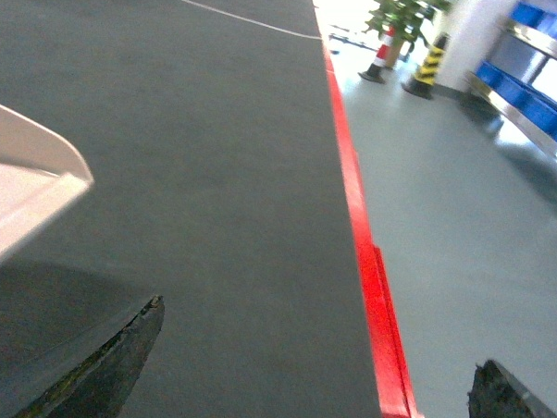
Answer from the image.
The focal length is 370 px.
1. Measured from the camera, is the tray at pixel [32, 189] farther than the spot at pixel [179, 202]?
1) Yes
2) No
2
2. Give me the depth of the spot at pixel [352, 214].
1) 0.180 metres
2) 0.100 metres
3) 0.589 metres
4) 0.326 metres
3
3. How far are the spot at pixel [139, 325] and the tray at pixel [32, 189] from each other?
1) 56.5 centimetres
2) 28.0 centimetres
2
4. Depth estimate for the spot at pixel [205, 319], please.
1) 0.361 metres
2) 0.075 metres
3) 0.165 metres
1
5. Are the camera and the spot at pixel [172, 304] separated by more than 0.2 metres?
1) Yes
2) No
1
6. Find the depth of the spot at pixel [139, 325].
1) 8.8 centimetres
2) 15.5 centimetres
1
